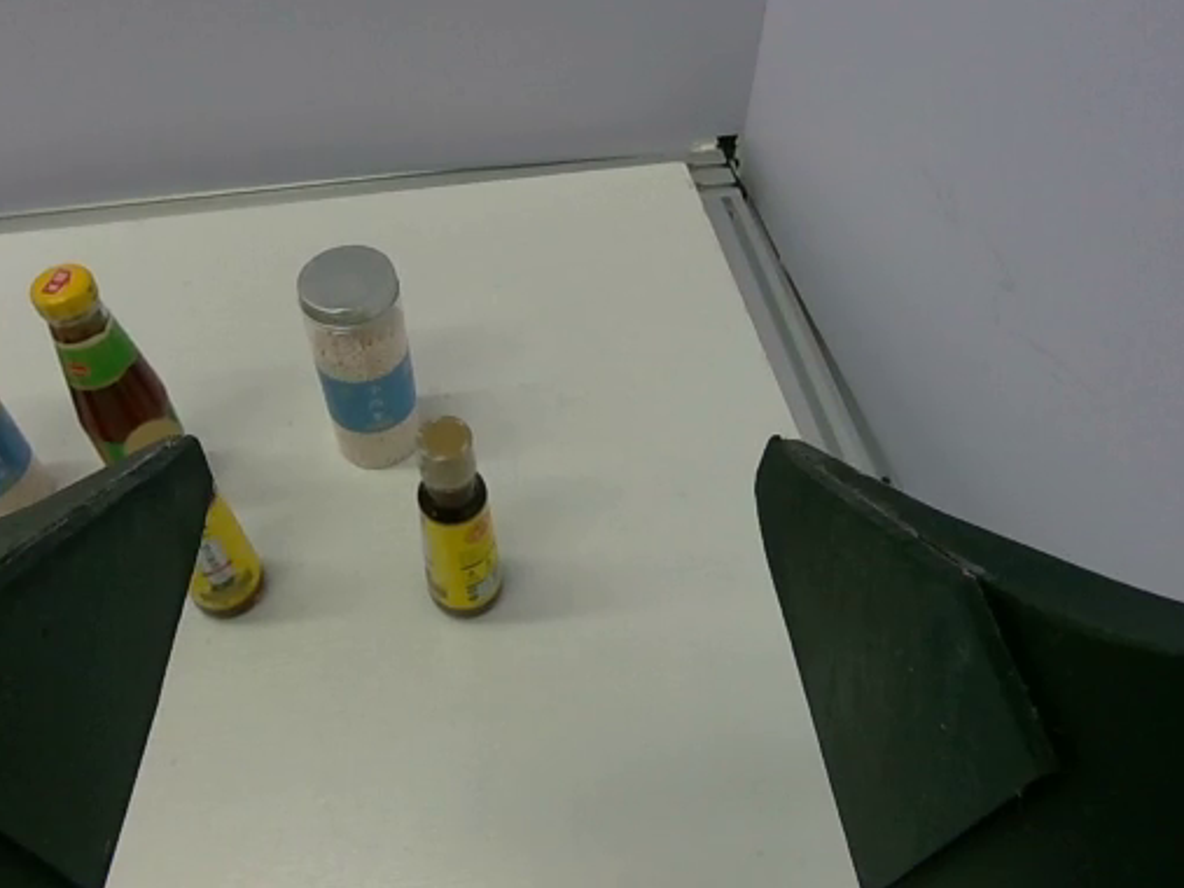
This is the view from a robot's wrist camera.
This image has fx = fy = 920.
- the jar located at (x=356, y=354) width: 5.6 centimeters
- depth reading for the jar located at (x=356, y=354): 53.8 centimeters
- true distance the metal rail located at (x=788, y=330) to the jar located at (x=356, y=354): 34.8 centimeters
